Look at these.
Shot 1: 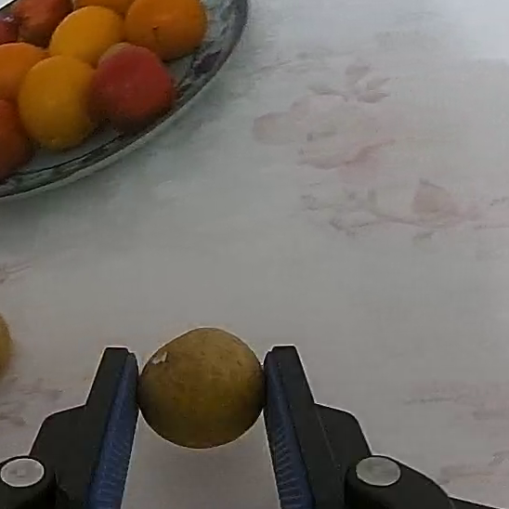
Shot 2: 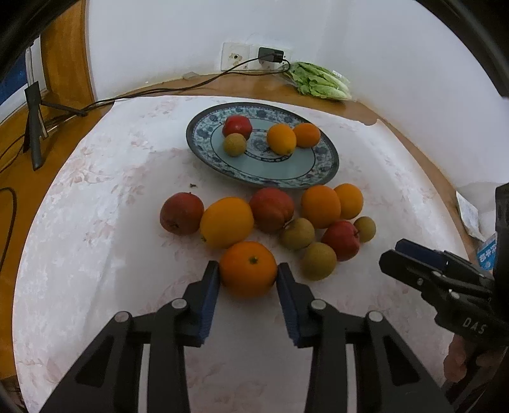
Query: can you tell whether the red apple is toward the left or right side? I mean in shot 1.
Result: Left
